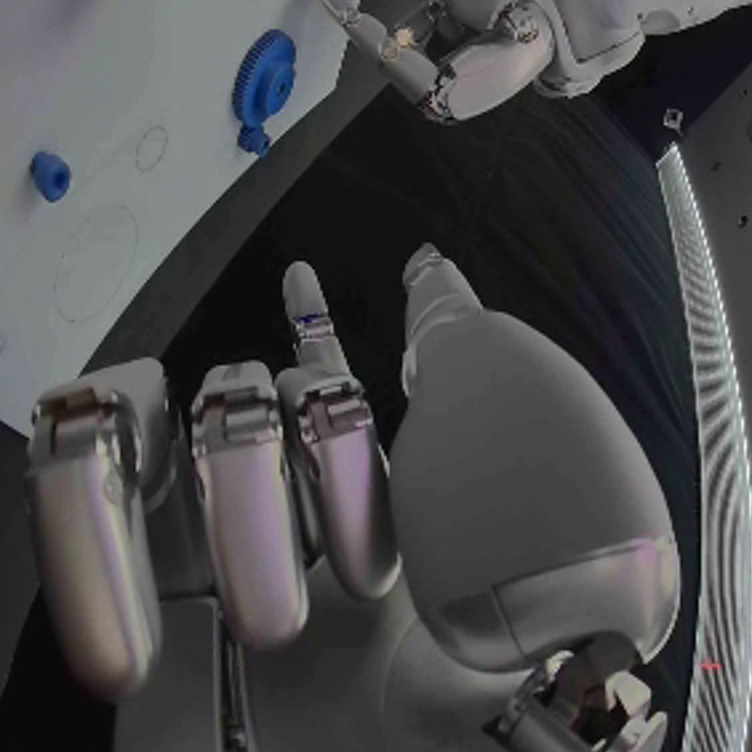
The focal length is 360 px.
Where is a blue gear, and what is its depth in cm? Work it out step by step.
Position in the image: (265, 81)
Endpoints: (243, 146), (281, 32)
Apparent size = √((281 - 243)² + (146 - 32)²) = 120 px
True size ≈ 7.7 cm
Depth = focal length × true size / apparent size = 360 × 7.7 / 120 = 23.1 cm
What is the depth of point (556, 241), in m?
1.206
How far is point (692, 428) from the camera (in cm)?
125.7
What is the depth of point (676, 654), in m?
0.796
